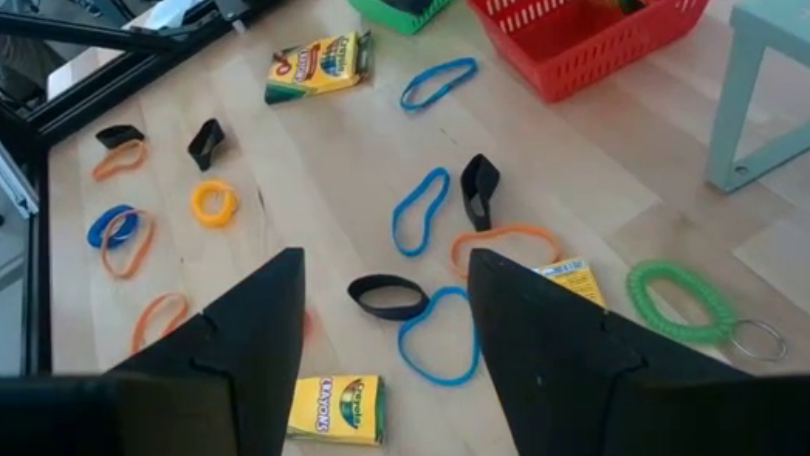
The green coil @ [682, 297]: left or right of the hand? From what I can see, right.
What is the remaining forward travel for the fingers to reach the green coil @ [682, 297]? Approx. 0.149m.
